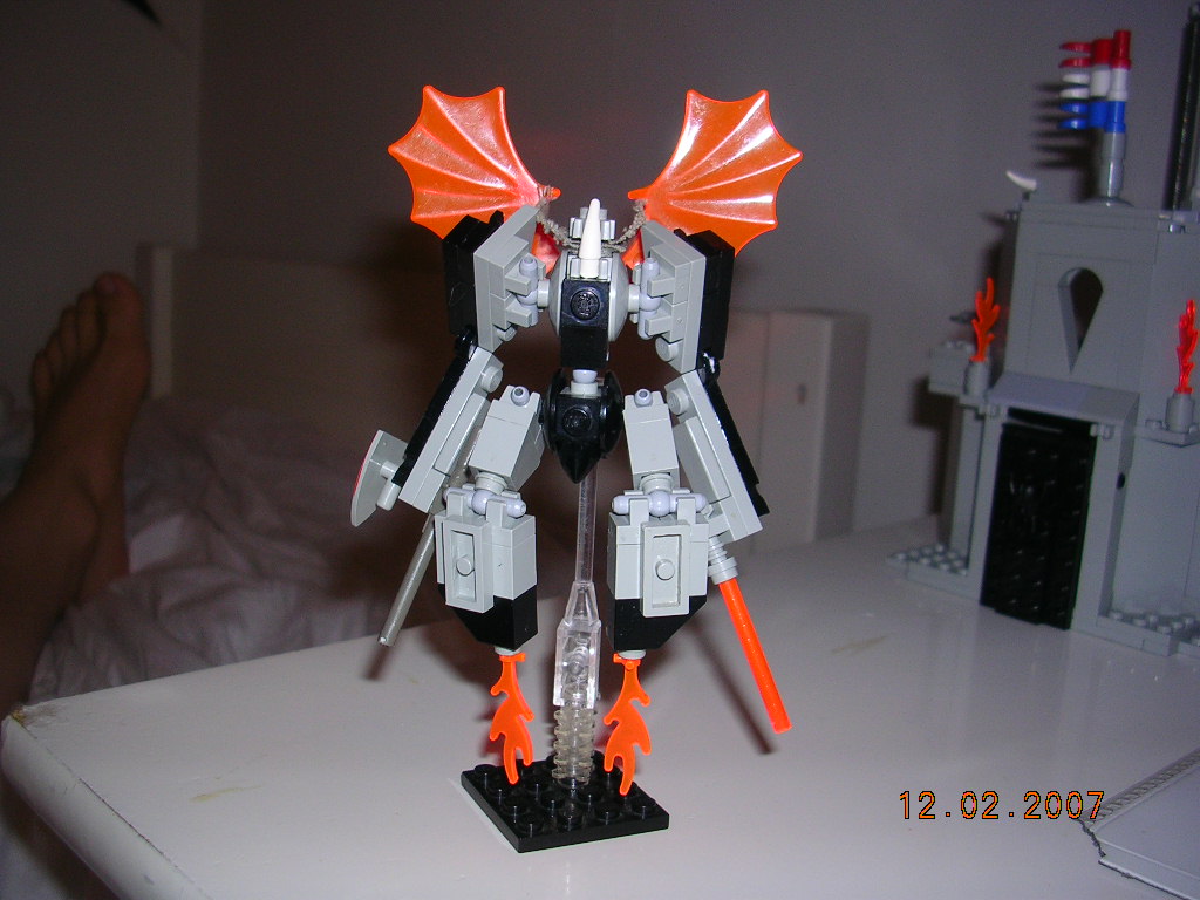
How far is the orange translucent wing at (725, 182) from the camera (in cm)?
24.7
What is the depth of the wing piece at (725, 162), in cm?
24.7
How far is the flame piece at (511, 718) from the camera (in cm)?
25.3
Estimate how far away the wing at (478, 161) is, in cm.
25.2
